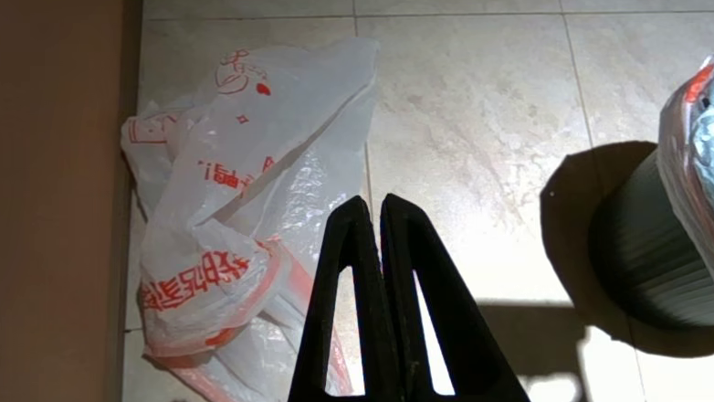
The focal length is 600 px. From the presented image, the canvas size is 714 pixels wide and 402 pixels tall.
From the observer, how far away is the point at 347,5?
98.3 centimetres

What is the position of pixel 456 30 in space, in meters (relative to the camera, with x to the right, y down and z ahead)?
(0.158, -0.269, 0.983)

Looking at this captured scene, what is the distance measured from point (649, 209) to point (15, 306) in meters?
0.63

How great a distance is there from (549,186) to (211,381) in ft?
1.76

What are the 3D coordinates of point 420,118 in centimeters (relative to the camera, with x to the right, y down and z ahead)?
(9.3, -12.2, 90.7)

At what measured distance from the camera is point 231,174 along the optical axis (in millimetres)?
534

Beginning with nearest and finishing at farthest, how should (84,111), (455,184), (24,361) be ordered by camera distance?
(24,361) → (84,111) → (455,184)

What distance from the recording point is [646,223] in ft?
2.25

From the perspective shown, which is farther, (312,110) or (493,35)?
(493,35)

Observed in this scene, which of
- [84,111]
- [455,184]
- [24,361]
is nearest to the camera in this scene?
[24,361]

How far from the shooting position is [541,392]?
747mm

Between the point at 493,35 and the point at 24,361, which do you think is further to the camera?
the point at 493,35

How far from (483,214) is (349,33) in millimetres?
354

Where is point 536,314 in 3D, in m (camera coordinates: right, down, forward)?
(0.235, 0.149, 0.792)

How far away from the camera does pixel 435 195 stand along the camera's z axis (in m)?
0.85

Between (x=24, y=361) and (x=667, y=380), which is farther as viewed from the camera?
(x=667, y=380)

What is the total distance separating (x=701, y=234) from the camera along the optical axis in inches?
21.50

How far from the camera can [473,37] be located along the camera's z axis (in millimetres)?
981

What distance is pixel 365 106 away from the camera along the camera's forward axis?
82.6cm

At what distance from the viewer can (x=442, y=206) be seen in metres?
0.85

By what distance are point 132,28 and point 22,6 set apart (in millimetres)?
398

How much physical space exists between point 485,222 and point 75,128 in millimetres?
534

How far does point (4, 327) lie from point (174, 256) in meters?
0.14
